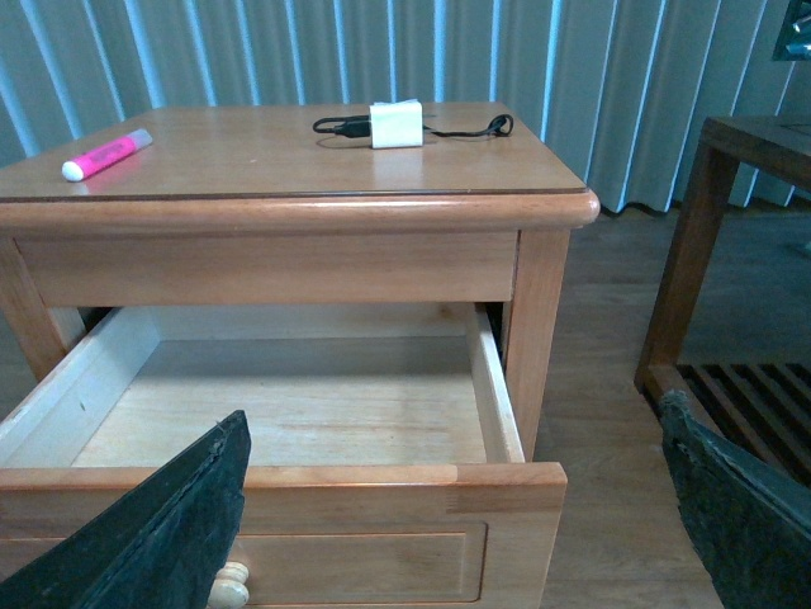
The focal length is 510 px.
Prompt: Hand placement for shoving the drawer knob near (232, 584) toward the gripper: left or right side of it, from the camera's view?
Response: Left

Prompt: Cropping away the half of the image without the drawer knob near (232, 584), which half would be kept, right or left?
Response: Left

Prompt: Turn the image a quarter turn anticlockwise: which of the drawer knob near (232, 584) or the pink marker near (80, 168) is then nearer the right-hand edge?
Response: The drawer knob

